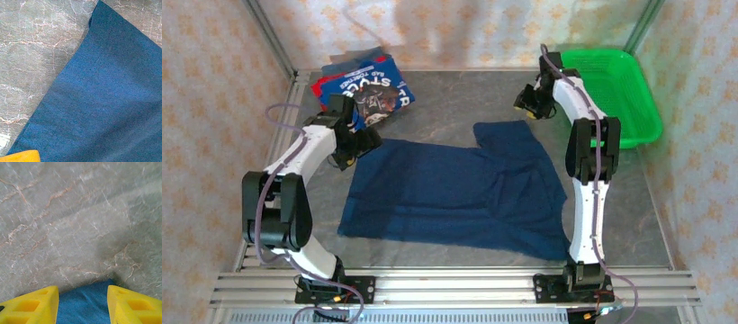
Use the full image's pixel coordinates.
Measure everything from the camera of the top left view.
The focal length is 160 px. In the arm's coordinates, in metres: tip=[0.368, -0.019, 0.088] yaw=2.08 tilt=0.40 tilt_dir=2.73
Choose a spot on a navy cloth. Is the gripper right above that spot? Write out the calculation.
Navy cloth: at (130, 119)
Where the gripper would land: (84, 115)
Gap right in the image: about 0.051 m
Gap up in the image: about -0.010 m
Image right, in the arm's axes = (cos(yaw), sin(yaw)) = (cos(2.08), sin(2.08)) = (-0.487, 0.873)
Image up, in the arm's axes = (-sin(yaw), cos(yaw)) = (-0.873, -0.487)
Move = gap right * image right + gap up * image up = 0.051 * (-0.487, 0.873) + (-0.010) * (-0.873, -0.487) = (-0.016, 0.049) m
Goal = tip + move = (0.368, -0.019) + (-0.016, 0.049) = (0.352, 0.030) m
Length of the move = sqrt((-0.016)^2 + 0.049^2) = 0.052 m
Lined up (within 0.02 m)? 0.052 >= 0.02, so no
